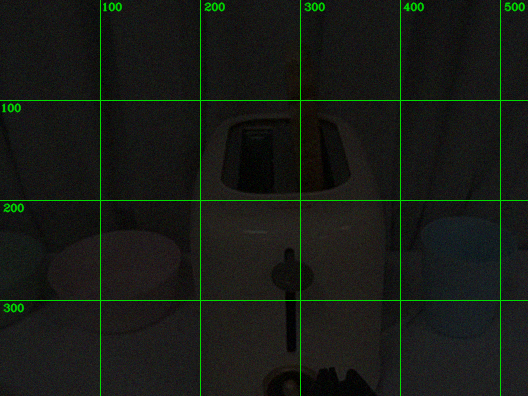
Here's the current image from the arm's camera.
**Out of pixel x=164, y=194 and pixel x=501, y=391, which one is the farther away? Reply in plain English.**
My answer is pixel x=164, y=194.

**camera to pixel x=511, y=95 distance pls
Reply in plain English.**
Its depth is about 20.4 inches.

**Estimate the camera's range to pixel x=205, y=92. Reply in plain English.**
I'd estimate 21.1 inches.

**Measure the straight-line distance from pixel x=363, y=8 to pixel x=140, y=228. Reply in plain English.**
Best guess: 11.6 inches.

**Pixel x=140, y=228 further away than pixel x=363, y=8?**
yes

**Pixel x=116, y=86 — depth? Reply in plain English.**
About 21.3 inches from the camera.

